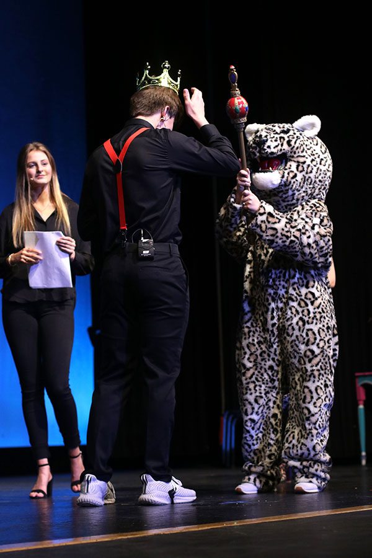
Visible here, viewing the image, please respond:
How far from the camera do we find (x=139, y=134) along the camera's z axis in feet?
19.5

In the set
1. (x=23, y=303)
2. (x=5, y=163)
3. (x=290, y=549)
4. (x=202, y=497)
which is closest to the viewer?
(x=290, y=549)

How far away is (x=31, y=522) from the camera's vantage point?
510 centimetres

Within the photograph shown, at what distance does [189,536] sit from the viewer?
4172 mm

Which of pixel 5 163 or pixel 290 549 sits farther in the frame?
pixel 5 163

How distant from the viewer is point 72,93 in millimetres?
12133

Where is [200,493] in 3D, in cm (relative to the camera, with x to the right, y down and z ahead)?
(6, 84, 658)

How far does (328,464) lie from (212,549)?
2.59 m

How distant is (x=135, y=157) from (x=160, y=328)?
60 centimetres

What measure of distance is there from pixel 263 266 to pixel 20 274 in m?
1.31

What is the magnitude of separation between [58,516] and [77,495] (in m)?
1.86

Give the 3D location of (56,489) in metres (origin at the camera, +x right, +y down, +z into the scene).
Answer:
(-0.62, 1.01, 8.04)

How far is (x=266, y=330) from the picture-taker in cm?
645

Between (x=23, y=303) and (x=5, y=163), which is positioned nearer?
(x=23, y=303)

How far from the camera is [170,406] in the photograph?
19.0ft

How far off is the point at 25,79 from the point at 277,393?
19.3ft

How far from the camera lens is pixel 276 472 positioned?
6.34m

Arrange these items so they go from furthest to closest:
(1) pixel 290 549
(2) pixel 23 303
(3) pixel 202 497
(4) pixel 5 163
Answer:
1. (4) pixel 5 163
2. (2) pixel 23 303
3. (3) pixel 202 497
4. (1) pixel 290 549

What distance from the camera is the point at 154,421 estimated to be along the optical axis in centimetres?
576

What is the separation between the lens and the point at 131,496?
662cm

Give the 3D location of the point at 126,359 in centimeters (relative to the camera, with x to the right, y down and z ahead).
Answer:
(-21, 28, 591)

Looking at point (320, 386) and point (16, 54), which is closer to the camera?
point (320, 386)

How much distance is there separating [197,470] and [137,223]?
5.08 meters
